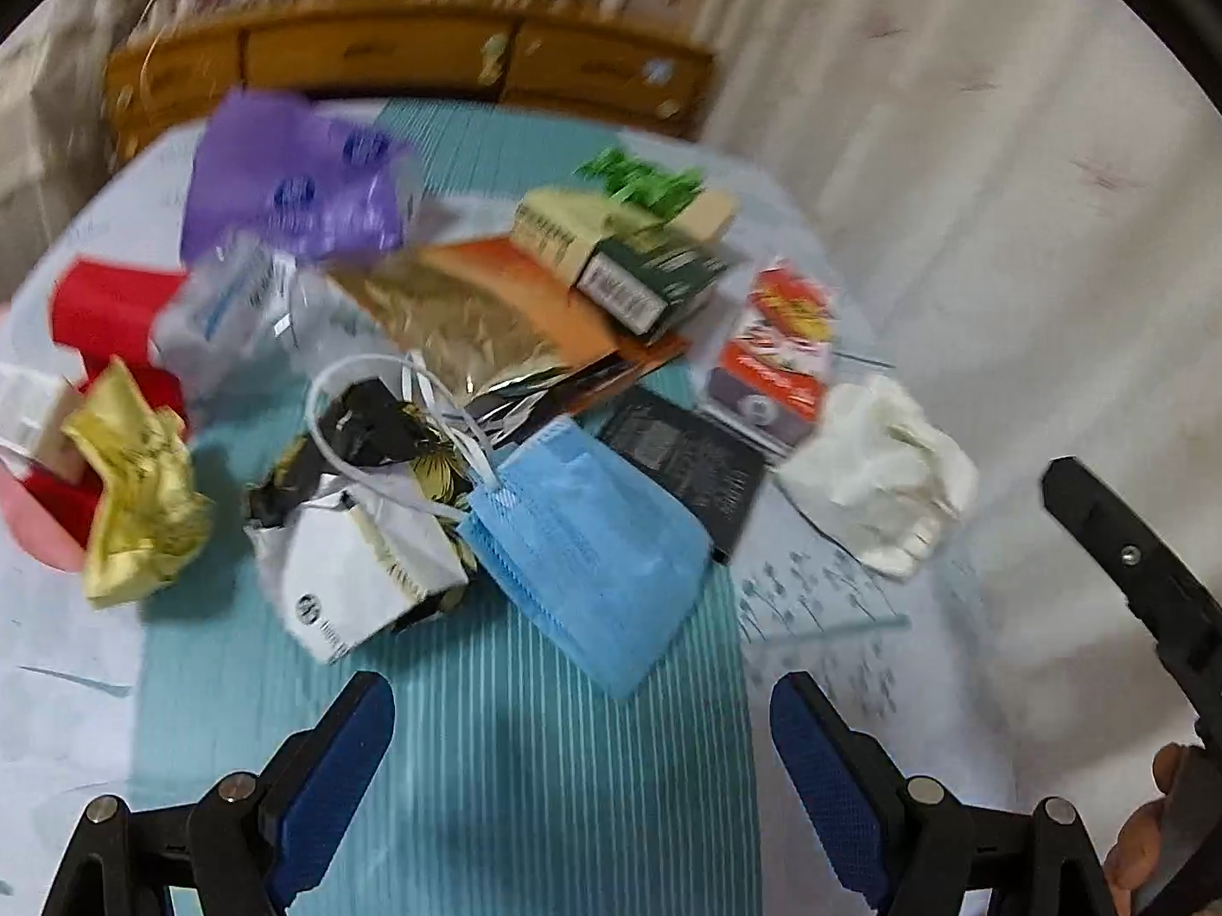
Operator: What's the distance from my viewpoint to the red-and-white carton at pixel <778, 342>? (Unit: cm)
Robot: 22.2 centimetres
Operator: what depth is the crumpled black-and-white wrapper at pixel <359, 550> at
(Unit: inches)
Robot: 5.0 inches
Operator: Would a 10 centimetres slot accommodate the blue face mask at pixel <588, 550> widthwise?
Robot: Yes
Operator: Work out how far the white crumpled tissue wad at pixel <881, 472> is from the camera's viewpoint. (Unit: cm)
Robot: 20.0 centimetres
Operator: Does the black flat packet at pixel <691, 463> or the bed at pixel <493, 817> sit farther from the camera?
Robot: The black flat packet
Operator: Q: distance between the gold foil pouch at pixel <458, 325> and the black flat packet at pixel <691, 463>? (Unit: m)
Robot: 0.107 metres
